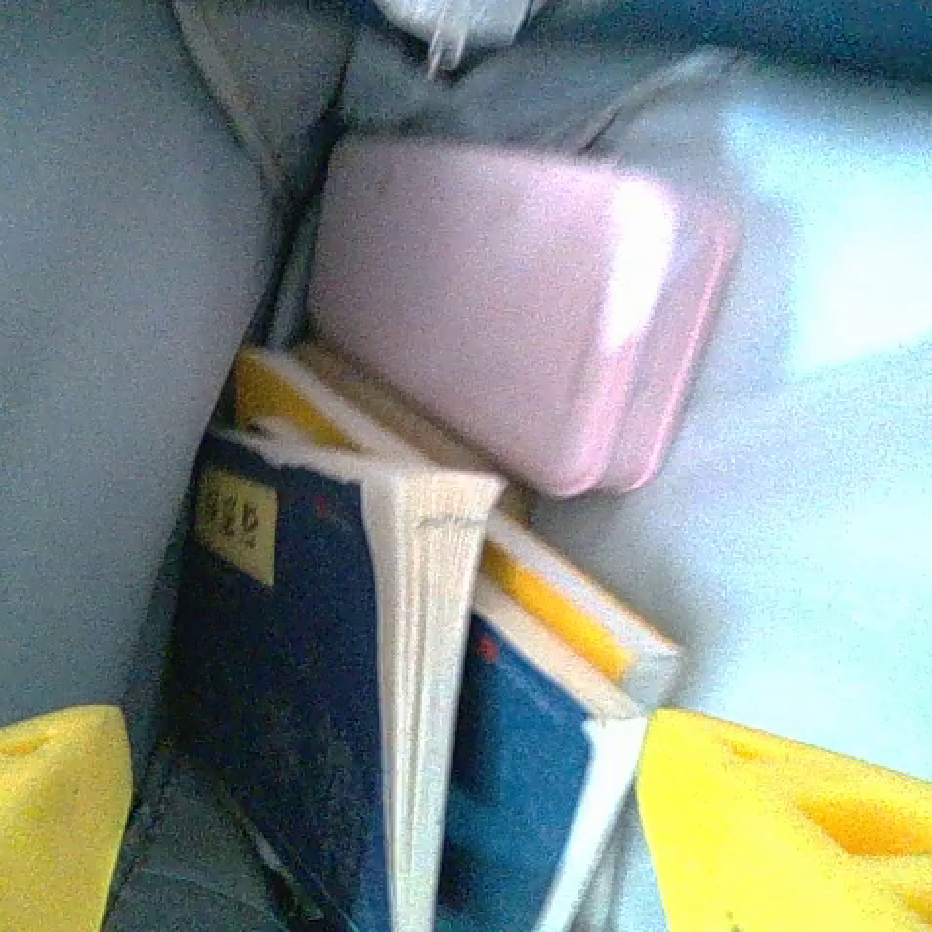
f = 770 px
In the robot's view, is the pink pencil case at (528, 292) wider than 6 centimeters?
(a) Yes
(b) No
a
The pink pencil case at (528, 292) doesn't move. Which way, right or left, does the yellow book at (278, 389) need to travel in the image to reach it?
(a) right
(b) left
a
